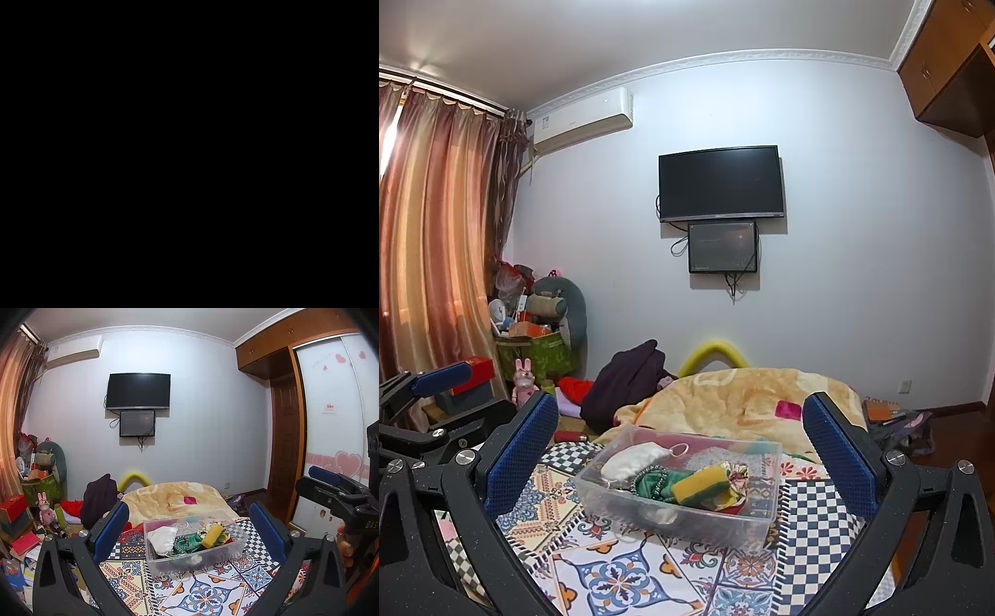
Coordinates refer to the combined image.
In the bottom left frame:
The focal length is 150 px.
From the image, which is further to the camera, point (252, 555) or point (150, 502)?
point (150, 502)

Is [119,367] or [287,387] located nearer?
[119,367]

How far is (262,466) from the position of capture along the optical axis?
230.1cm

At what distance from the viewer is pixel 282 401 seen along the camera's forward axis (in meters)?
1.855

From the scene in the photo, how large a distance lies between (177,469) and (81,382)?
1.660 metres

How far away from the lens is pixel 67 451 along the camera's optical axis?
126.9 centimetres

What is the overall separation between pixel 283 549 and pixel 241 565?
33.0cm

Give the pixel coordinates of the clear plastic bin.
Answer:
[196, 562]

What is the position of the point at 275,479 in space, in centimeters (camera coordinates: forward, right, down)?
(212.8, 144.0, 30.8)

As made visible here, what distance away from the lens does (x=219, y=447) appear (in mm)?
1930

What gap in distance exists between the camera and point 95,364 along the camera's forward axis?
1.199m

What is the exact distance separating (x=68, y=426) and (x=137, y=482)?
44.02 inches

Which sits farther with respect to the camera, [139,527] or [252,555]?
[139,527]

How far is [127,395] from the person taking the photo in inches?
53.95

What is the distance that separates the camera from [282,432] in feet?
6.387

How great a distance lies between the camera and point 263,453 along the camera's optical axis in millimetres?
2254

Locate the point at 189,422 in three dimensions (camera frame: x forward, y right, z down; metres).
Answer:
(1.737, 0.000, -0.468)

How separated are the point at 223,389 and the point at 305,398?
1126mm
